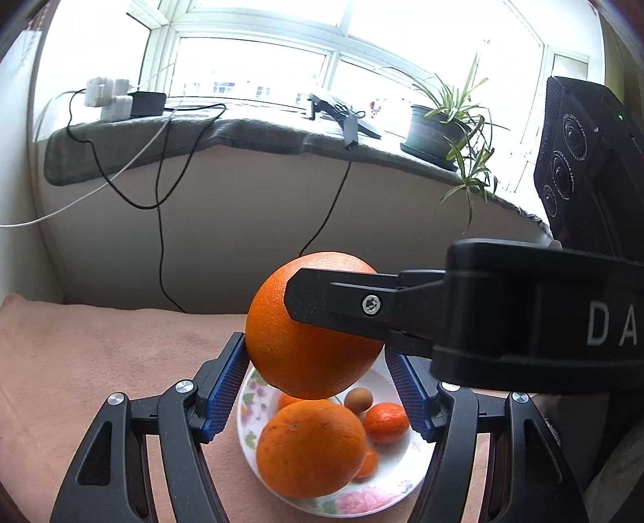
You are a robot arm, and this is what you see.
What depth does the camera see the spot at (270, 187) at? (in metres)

0.340 metres

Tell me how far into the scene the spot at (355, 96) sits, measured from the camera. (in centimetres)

97.8 centimetres

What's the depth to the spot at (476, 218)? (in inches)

20.7 inches

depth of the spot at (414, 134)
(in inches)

18.6 inches

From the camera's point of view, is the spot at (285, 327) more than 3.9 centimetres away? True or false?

true

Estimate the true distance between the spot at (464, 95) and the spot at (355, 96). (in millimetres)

712 millimetres

